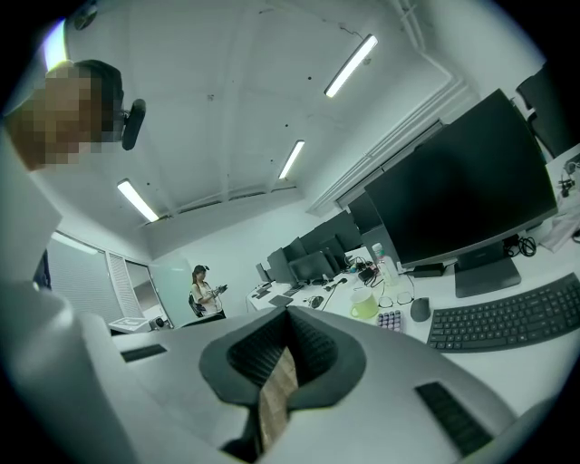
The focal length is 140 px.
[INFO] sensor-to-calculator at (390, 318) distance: 1 foot.
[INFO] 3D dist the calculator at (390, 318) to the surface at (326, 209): 14 feet.
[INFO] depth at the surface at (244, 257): 11 feet.
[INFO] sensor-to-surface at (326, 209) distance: 14 feet.
